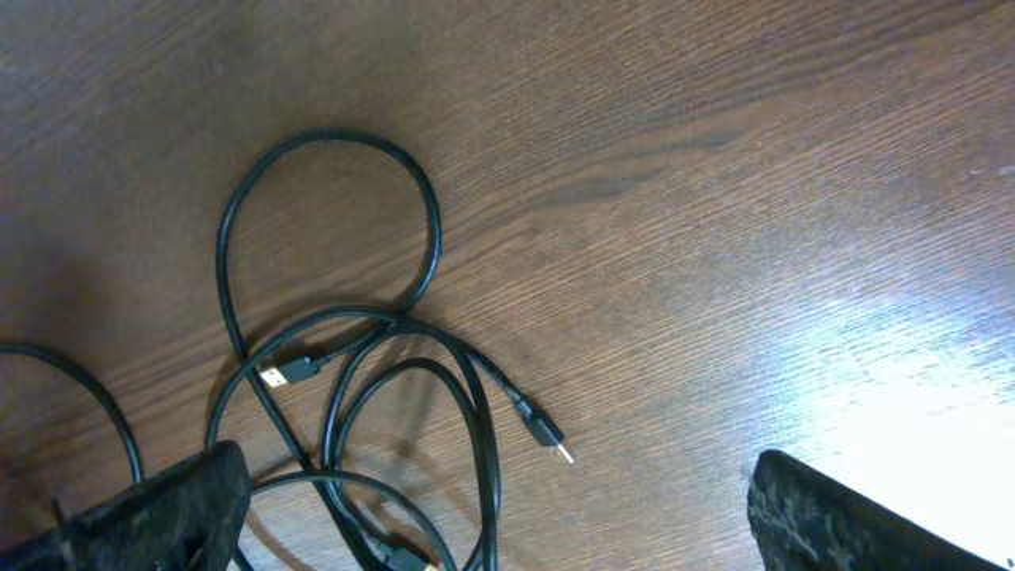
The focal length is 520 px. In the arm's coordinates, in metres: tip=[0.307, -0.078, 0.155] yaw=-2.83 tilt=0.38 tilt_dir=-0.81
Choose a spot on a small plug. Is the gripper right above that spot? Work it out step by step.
Small plug: pixel (541, 425)
Where the gripper would land: (560, 326)
Offset right in the image ≈ -0.008 m
Offset up in the image ≈ -0.050 m
Image right, in the arm's axes = (cos(yaw), sin(yaw)) = (cos(-2.83), sin(-2.83)) = (-0.952, -0.307)
Image up, in the arm's axes = (-sin(yaw), cos(yaw)) = (0.307, -0.952)
Move = offset right · image right + offset up · image up = -0.008 · (-0.952, -0.307) + (-0.050) · (0.307, -0.952) = (-0.008, 0.050) m
New position = tip + move = (0.307, -0.078) + (-0.008, 0.050) = (0.299, -0.028) m
Length of the move = √((-0.008)² + 0.050²) = 0.051 m
Lined up (within 0.02 m)? 0.051 ≥ 0.02, so no
